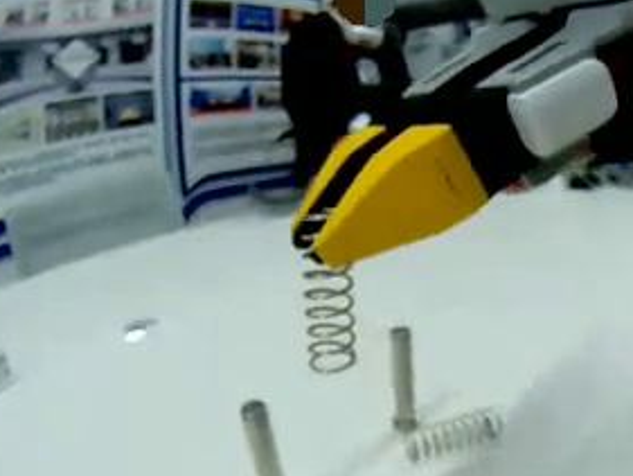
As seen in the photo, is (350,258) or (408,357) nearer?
(350,258)

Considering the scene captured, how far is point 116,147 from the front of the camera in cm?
206.1

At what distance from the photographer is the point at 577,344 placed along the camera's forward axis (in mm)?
317

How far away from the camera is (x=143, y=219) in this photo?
1.123 metres

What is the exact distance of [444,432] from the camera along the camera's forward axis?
0.230 m

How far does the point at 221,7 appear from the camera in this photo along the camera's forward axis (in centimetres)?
230.1

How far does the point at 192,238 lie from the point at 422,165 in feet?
2.982

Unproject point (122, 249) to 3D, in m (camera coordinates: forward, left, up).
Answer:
(0.987, 0.425, -0.008)

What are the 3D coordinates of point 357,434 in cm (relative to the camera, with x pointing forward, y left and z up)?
(24.9, -2.0, -10.8)

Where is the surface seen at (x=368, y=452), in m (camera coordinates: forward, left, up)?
(0.232, -0.024, -0.111)

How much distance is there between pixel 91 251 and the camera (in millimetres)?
1027

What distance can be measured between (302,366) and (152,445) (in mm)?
128

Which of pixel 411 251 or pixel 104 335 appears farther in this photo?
pixel 411 251

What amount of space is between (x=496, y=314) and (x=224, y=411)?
0.248m

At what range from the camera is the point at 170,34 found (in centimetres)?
214.5

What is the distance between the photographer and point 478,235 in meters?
0.726

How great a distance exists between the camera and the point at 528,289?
45.1 centimetres

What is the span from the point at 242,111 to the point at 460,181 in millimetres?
2492

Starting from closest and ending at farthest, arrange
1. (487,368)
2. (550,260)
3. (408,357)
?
1. (408,357)
2. (487,368)
3. (550,260)

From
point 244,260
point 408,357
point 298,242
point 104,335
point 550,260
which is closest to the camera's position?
point 298,242

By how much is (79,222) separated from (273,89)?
178.6cm

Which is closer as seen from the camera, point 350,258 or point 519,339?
point 350,258

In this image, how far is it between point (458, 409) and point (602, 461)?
9.3 centimetres
